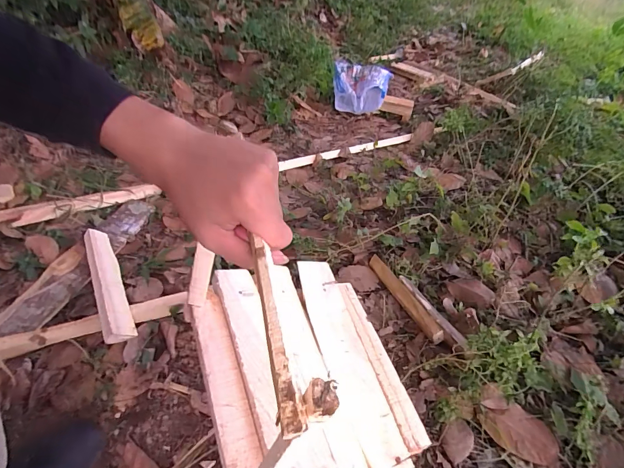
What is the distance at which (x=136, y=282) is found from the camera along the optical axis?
844 mm

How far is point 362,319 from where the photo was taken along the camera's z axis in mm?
564

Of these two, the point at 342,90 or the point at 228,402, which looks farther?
the point at 342,90

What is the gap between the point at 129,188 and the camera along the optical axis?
1.08m

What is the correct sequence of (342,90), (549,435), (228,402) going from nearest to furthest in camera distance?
(228,402)
(549,435)
(342,90)

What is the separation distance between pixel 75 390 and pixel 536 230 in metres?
1.16

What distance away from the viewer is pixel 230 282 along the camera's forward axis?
1.726 ft

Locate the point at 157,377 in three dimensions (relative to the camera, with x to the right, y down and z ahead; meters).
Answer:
(-0.278, 0.262, 0.677)

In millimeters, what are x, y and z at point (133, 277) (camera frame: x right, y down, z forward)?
(-407, 101, 868)

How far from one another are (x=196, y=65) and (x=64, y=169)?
79.6 cm

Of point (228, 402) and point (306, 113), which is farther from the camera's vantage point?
point (306, 113)

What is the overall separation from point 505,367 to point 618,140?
1.45 m

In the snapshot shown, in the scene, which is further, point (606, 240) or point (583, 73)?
point (583, 73)

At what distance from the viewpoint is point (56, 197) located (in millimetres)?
989

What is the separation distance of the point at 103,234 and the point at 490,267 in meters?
0.94

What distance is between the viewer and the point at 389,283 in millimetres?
849

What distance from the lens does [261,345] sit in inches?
18.10

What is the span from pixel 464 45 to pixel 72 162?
2386 mm

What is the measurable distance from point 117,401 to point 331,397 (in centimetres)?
57.3

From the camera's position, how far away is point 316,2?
8.155 ft

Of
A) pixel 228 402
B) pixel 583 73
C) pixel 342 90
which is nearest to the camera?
pixel 228 402

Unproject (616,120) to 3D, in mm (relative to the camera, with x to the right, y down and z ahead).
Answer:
(1428, -531, 1606)

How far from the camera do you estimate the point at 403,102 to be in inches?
66.54
